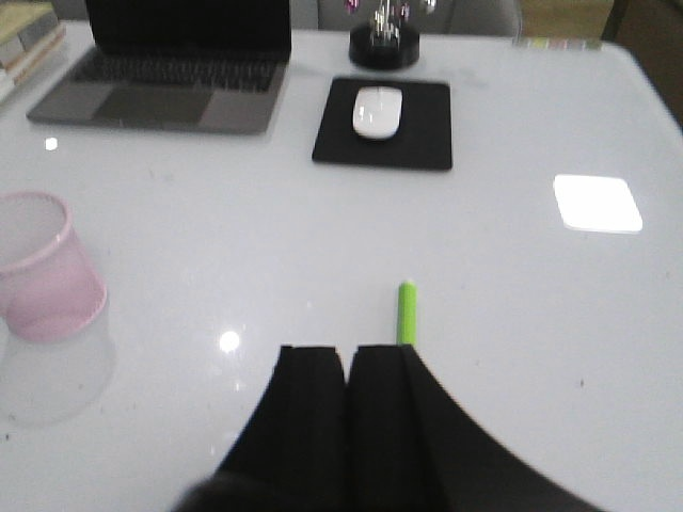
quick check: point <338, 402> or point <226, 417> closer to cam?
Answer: Point <338, 402>.
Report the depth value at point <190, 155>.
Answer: Roughly 608 millimeters.
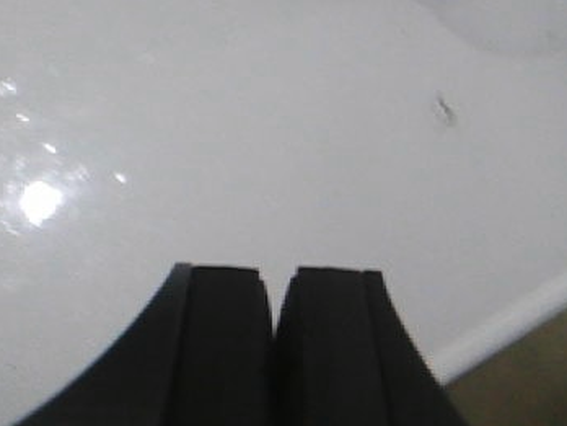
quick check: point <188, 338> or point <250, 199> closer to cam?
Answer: Point <188, 338>.
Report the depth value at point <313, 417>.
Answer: Roughly 82 millimeters.
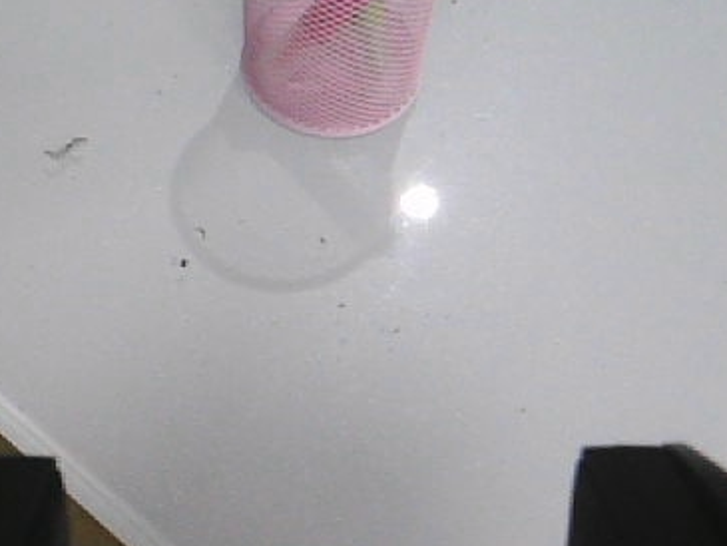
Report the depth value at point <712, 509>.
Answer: Roughly 97 millimeters.
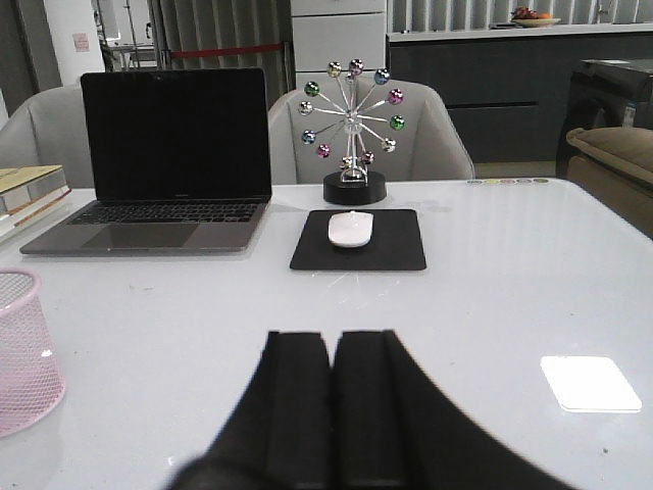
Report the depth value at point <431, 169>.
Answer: Roughly 960 millimeters.
